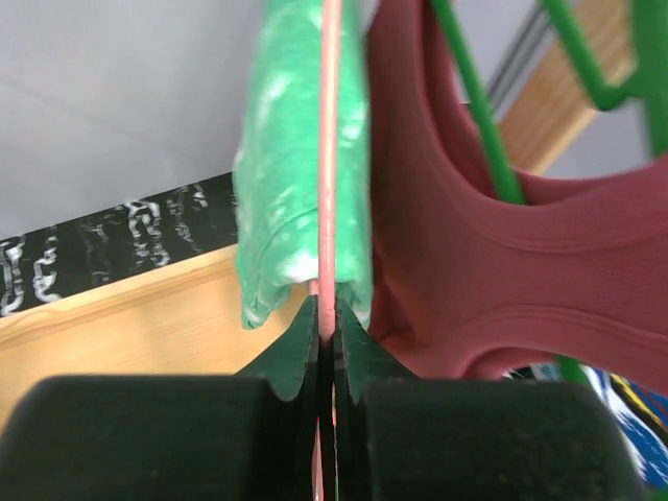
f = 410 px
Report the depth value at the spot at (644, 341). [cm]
It's 12.1 cm away.
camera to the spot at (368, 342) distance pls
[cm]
About 9.9 cm from the camera.
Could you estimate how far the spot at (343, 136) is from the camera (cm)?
Approximately 19.3 cm.
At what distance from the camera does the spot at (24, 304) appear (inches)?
Looks like 19.4 in.
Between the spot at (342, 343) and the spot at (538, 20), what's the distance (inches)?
Just about 26.5 in.
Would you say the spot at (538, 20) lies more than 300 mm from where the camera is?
yes
